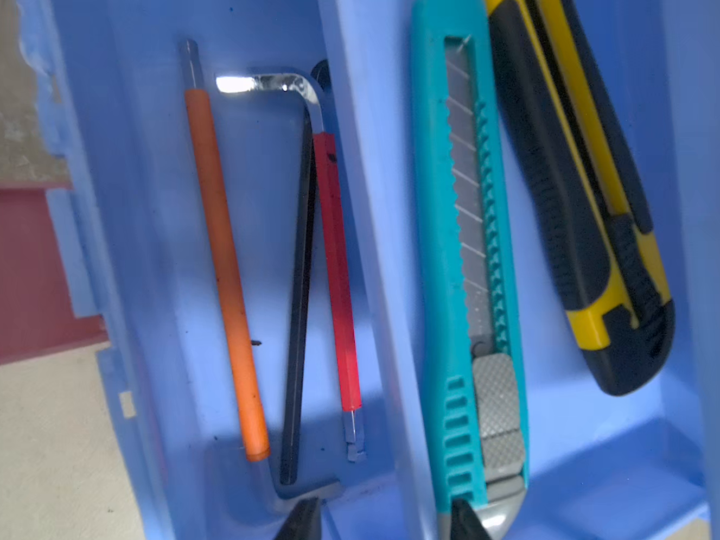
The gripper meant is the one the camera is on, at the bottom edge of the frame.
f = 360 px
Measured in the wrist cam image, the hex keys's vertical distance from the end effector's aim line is 13 mm up.
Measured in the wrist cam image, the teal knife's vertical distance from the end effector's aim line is 47 mm up.
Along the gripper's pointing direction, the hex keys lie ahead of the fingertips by 90 mm.
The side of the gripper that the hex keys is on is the left.
